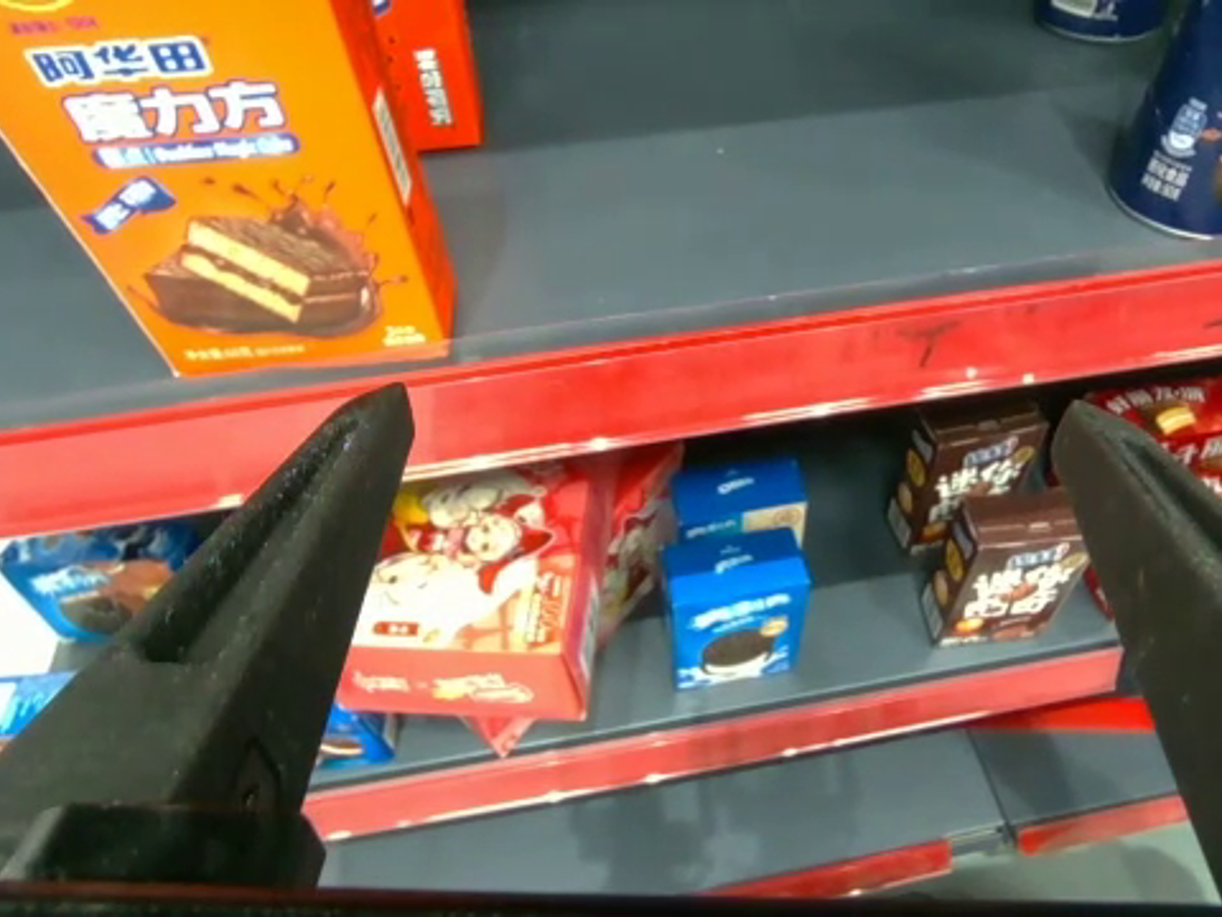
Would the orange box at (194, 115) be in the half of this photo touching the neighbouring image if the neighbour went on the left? yes
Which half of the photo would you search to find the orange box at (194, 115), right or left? left
